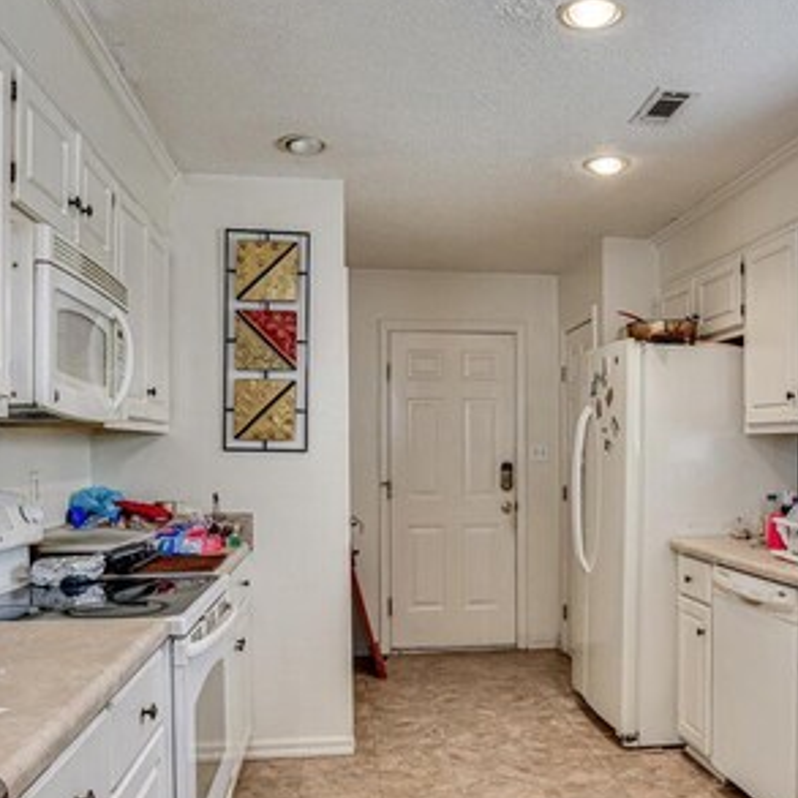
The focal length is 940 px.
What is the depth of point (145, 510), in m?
3.312
